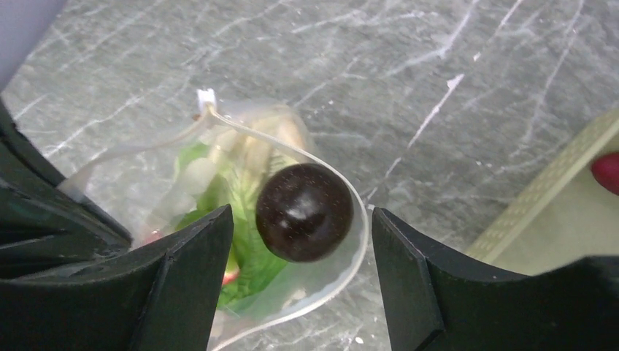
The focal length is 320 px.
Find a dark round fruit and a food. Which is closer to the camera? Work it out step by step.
Dark round fruit: at (304, 208), depth ≈ 18.3 cm
Food: at (604, 167), depth ≈ 28.5 cm
Depths: 18.3 < 28.5
Closer: dark round fruit
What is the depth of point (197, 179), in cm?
21.1
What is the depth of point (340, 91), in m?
0.367
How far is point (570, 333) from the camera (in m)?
0.038
